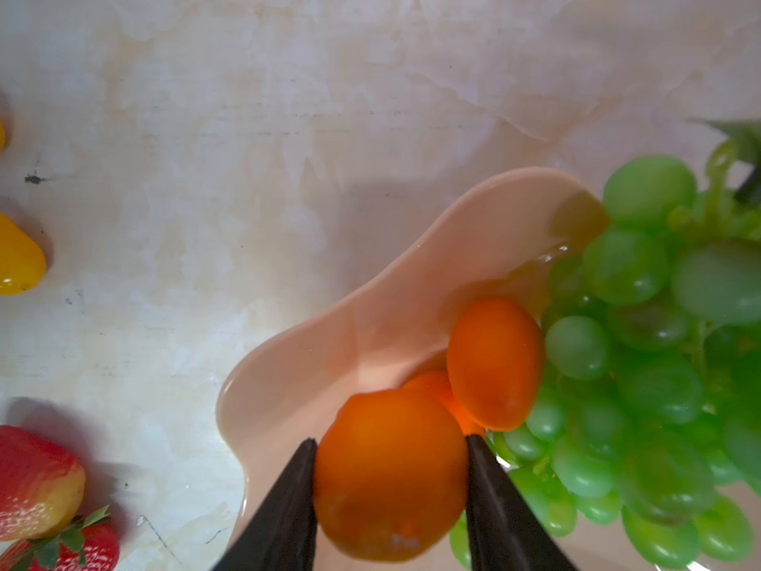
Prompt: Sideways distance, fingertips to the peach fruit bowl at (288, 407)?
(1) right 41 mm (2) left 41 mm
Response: 2

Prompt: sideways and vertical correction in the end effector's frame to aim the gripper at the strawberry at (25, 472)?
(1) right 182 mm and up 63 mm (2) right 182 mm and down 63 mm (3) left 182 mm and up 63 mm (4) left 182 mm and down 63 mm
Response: 4

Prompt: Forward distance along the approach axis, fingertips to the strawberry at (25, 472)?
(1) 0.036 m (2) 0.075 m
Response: 1

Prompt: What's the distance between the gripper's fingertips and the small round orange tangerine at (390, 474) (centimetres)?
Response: 2.2 cm

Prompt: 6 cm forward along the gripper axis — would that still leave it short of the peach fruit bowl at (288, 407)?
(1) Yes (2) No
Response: 2

